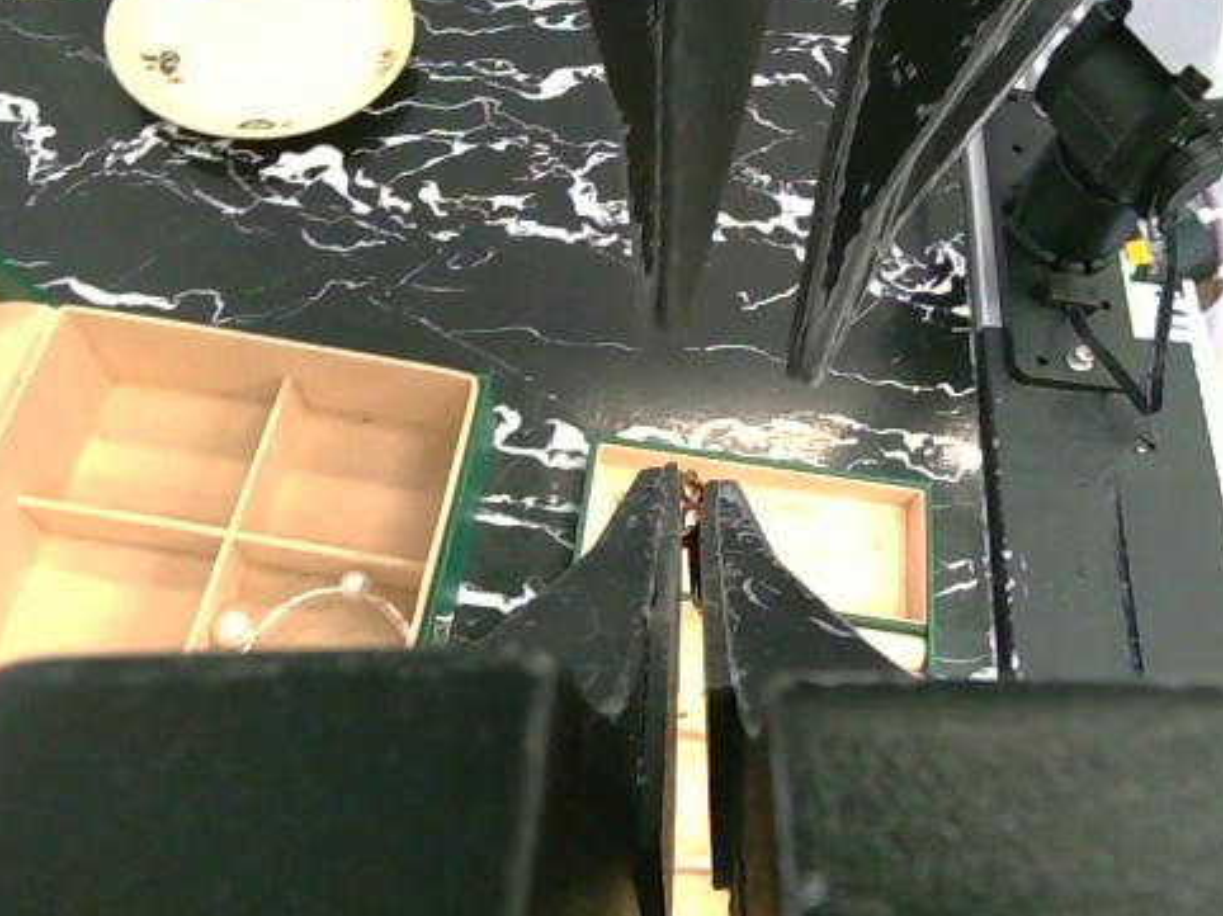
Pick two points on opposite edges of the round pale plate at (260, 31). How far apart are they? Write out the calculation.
Actual span ≈ 15.3 cm
Edge pixels: (105, 31), (412, 31)
Span in the image = 412 − 105 = 307 px
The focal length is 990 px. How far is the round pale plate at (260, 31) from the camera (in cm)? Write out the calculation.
Distance = focal length × actual span / span in the image = 990 × 15.3 / 307 = 49.3 cm
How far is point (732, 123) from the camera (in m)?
0.154
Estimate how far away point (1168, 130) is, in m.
0.418
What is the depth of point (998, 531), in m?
0.468
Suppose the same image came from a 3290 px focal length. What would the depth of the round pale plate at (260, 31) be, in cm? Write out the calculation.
Distance = focal length × actual span / span in the image = 3290 × 15.3 / 307 = 164.0 cm
